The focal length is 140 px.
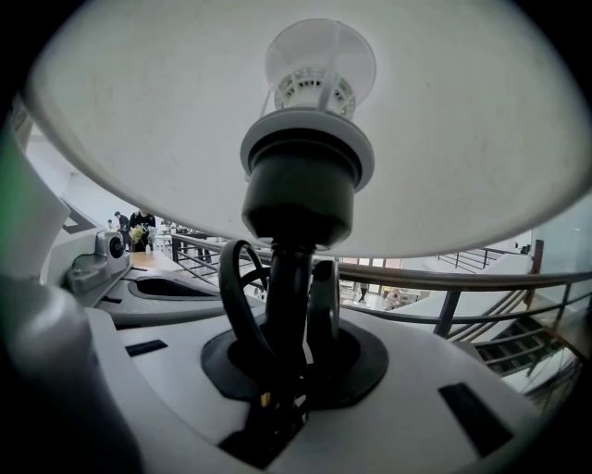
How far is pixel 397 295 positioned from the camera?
5280mm

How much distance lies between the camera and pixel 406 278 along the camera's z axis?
52.2cm

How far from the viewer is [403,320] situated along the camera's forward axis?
51.9cm

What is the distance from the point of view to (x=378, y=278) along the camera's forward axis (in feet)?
1.89

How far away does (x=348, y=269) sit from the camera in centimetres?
64.7

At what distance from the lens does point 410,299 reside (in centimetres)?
490.4

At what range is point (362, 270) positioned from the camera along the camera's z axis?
0.62 metres

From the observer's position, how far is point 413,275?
0.51m

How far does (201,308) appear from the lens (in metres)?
0.08
